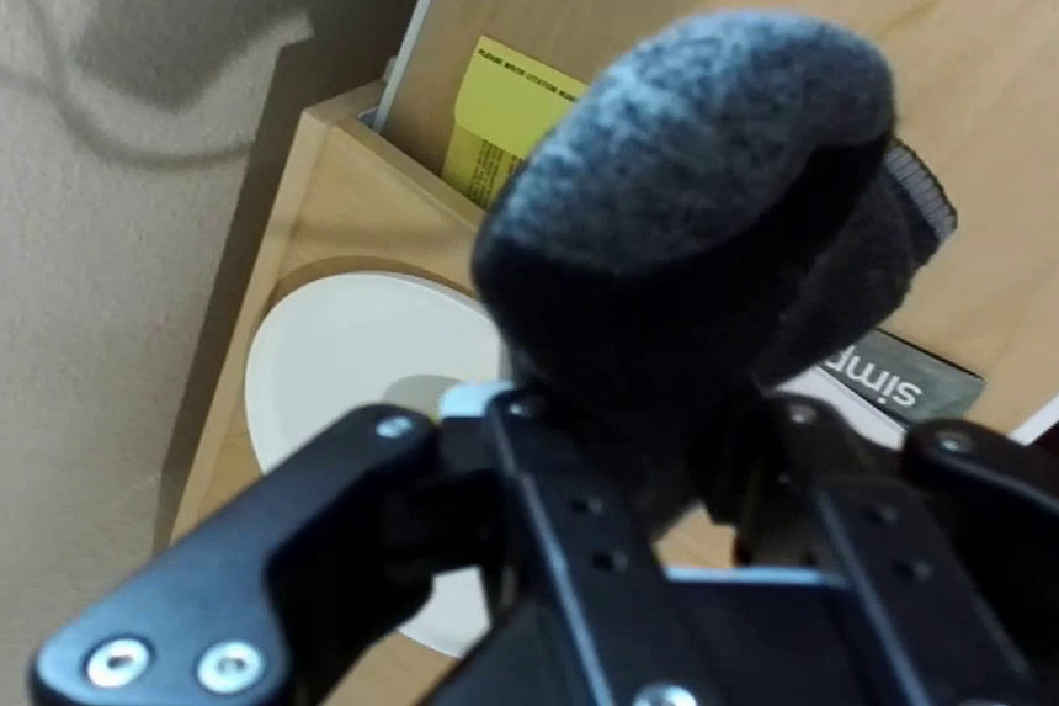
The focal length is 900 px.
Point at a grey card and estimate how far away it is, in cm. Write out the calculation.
Position in the image: (916, 387)
Edges: (884, 412), (915, 346)
Apparent size = √((915 − 884)² + (412 − 346)²) = 73 px
Actual size ≈ 3.4 cm
Distance = focal length × actual size / apparent size = 900 × 3.4 / 73 = 41.9 cm
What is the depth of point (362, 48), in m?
0.758
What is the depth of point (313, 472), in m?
0.109
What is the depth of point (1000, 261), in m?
0.369
